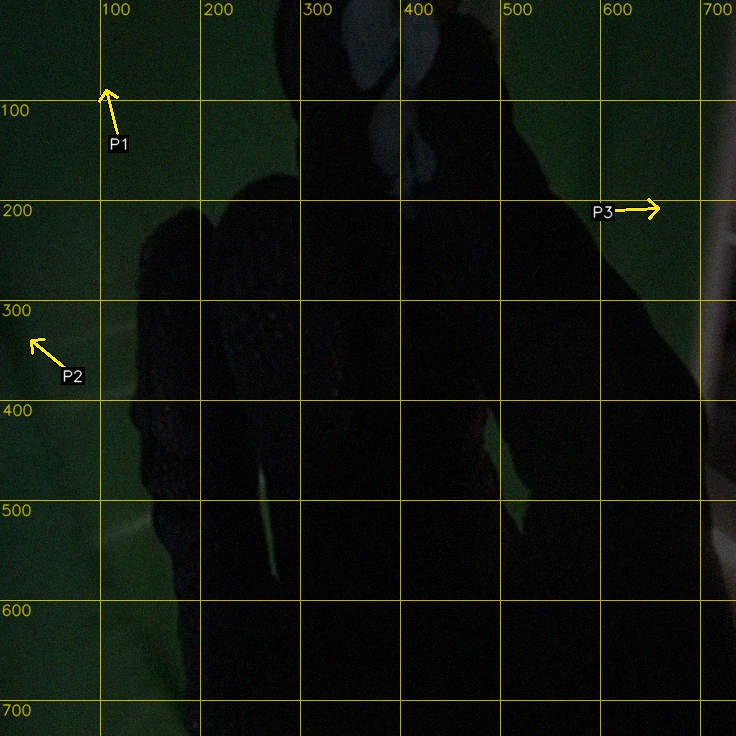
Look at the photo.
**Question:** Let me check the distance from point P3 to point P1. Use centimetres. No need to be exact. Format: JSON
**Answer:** {"result_cm": 119}

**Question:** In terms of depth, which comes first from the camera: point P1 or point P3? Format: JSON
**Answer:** {"result": "point P1"}

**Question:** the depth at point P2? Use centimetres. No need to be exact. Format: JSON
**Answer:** {"result_cm": 62}

